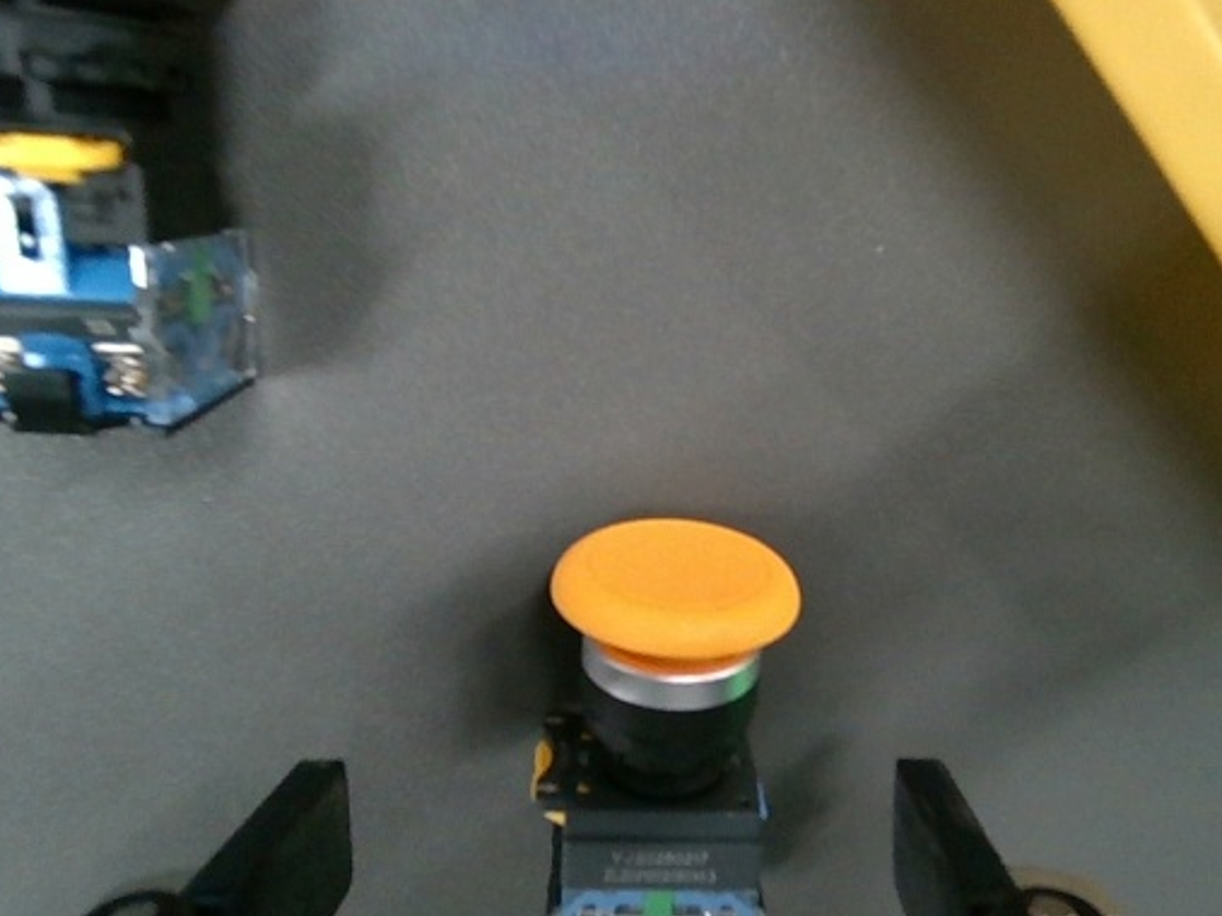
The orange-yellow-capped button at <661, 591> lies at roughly 14.3 cm from the camera.
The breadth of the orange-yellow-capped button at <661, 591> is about 3.9 cm.
